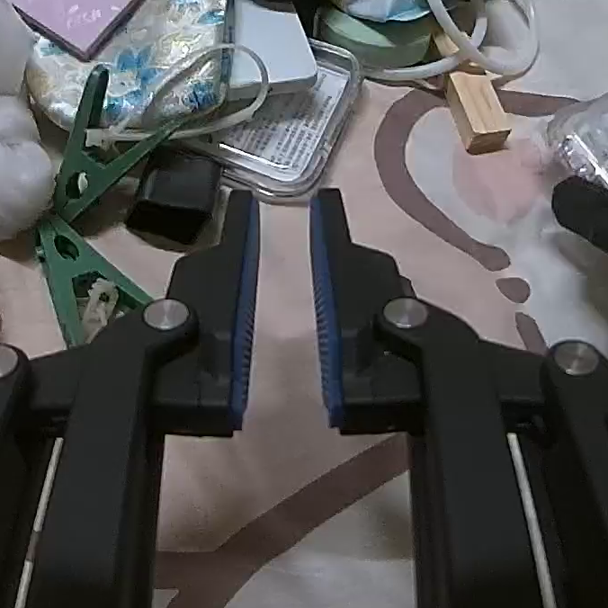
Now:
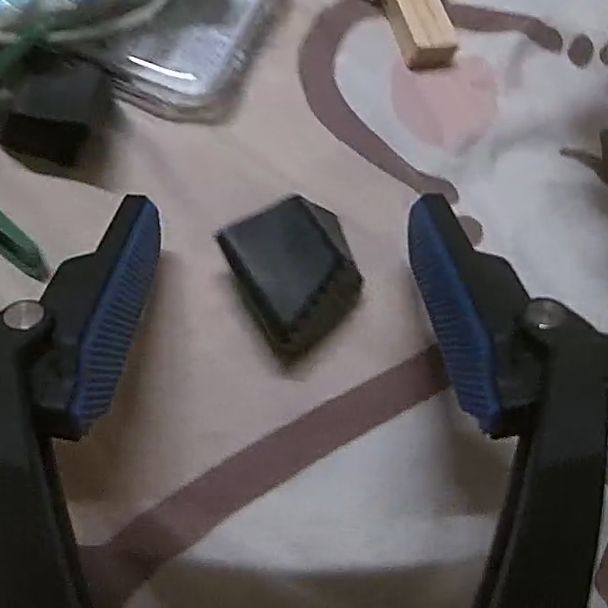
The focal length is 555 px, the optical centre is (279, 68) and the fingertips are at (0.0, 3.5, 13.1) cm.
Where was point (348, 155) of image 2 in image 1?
[417, 229]
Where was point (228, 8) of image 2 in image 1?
[314, 103]
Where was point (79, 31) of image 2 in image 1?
[192, 129]
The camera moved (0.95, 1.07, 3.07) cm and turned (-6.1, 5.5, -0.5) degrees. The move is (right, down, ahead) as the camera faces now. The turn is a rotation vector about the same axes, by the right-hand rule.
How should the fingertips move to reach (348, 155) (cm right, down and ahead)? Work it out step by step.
Same point in image 1: (417, 229)
Lens distortion: too large to triangulate
Depth ~ 15.6 cm
Right of the camera = (x - centre x) * depth / focal length = (348 - 279) * 15.6 / 555 = 1.9 cm
Down from the camera = (y - centre y) * depth / focal length = (155 - 68) * 15.6 / 555 = 2.4 cm
From the fingertips = (right, down, depth) - fingertips = (1.9, 2.4, 15.6) - (0.0, 3.5, 13.1) = (1.9, -1.1, 2.5) cm
Would the fingertips close on that exact spot? no
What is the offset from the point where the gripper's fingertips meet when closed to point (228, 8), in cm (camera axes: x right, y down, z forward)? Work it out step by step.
Same point in image 1: (314, 103)
Lens distortion: small
With the camera's turn undone = (314, 103) rotated by (6.1, -5.5, 0.5) degrees = (261, 44)
Disparity in y = 44 - 8 = 36 px
Pixels from centre = 44 - 68 = -24 px
Depth = (focal length * move down - pixels from centre * move ahead) / disparity = (555 * 1.07 - (-24) * 3.07) / 36 = (593.85 - (-73.68)) / 36 = 667.53 / 36 = 18.5 cm
Right of the camera = (x - centre x) * depth / focal length = (228 - 279) * 18.5 / 555 = -1.7 cm
Down from the camera = (y - centre y) * depth / focal length = (8 - 68) * 18.5 / 555 = -2.0 cm
From the fingertips = (right, down, depth) - fingertips = (-1.7, -2.0, 18.5) - (0.0, 3.5, 13.1) = (-1.7, -5.5, 5.4) cm
Would the fingertips close on that exact spot? no
